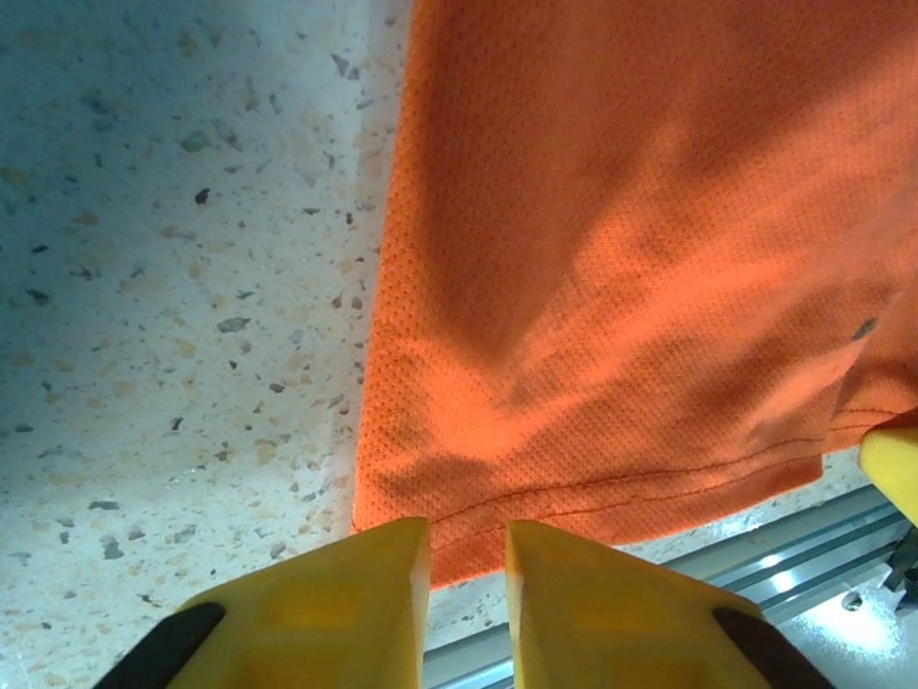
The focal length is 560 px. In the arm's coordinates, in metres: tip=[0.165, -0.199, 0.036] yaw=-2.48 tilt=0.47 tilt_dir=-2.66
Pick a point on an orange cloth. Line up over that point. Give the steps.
Orange cloth: pixel (649, 294)
Going straight down, the gripper lands at: (416, 465)
Gap right in the image ≈ 0.052 m
Gap up in the image ≈ 0.026 m
Image right, in the arm's axes = (cos(yaw), sin(yaw)) = (cos(-2.48), sin(-2.48)) = (-0.789, -0.614)
Image up, in the arm's axes = (-sin(yaw), cos(yaw)) = (0.614, -0.789)
Move = gap right * image right + gap up * image up = 0.052 * (-0.789, -0.614) + 0.026 * (0.614, -0.789) = (-0.025, -0.052) m
Target = tip + move = (0.165, -0.199) + (-0.025, -0.052) = (0.140, -0.251) m
Length of the move = sqrt((-0.025)^2 + (-0.052)^2) = 0.058 m
Lined up to begin with (within 0.02 m)? 0.058 >= 0.02, so no
